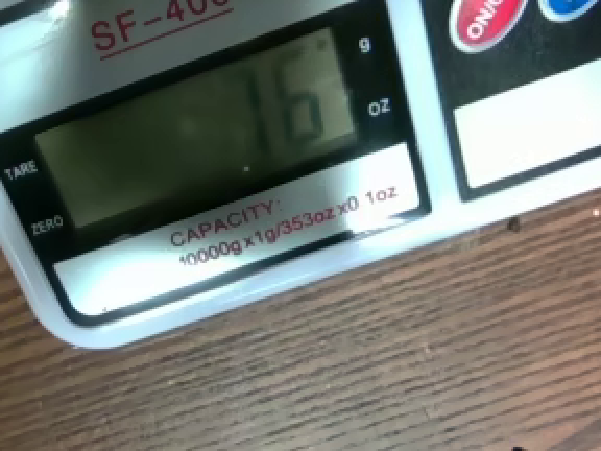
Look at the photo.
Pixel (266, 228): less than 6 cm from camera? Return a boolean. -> False
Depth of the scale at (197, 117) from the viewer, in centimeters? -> 11.2
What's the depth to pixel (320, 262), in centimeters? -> 12.5
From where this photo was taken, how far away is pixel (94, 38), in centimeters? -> 10.4
